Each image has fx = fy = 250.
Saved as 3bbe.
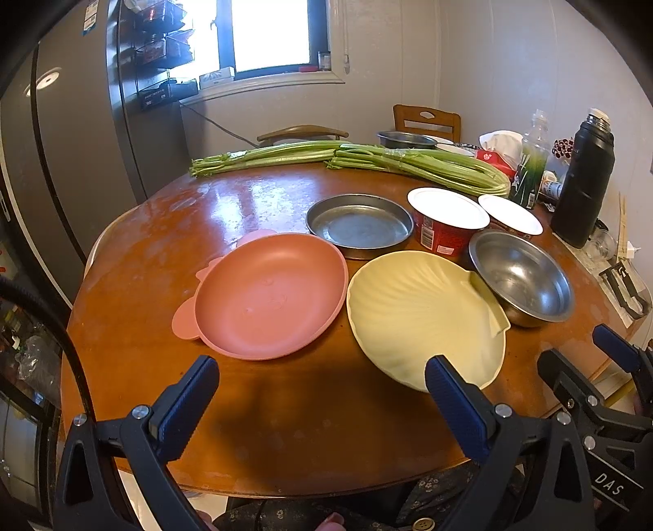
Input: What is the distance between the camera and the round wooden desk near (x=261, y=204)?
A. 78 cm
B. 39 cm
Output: B
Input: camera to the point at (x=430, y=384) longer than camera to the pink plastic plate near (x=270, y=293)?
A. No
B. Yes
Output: A
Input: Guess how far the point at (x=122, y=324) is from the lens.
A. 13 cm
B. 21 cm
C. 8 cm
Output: B
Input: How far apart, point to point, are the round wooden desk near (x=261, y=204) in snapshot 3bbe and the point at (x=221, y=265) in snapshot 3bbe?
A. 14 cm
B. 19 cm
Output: B
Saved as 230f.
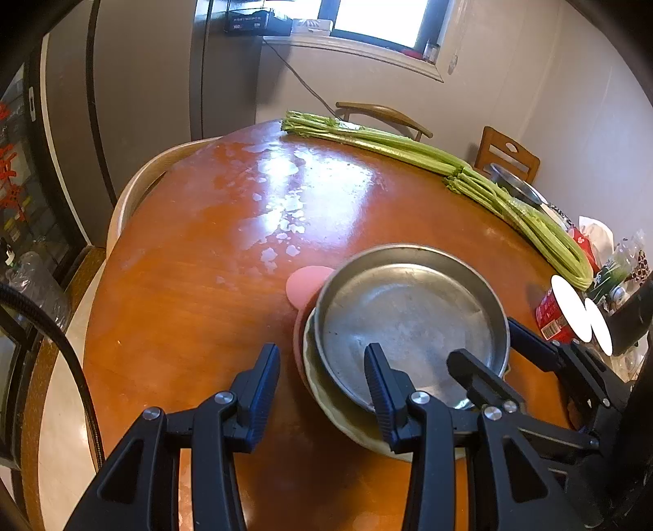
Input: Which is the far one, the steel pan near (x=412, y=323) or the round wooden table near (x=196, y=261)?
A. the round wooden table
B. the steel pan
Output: A
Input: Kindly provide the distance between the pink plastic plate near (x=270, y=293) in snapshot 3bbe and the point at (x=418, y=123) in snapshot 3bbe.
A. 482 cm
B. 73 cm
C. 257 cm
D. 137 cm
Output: D
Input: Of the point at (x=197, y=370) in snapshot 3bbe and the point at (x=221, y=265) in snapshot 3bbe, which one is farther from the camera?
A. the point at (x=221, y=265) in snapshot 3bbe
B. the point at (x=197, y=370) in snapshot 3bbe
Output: A
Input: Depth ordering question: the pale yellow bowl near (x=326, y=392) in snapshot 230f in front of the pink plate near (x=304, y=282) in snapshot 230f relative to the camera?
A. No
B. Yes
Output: B
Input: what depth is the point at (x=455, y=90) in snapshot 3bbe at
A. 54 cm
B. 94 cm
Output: B
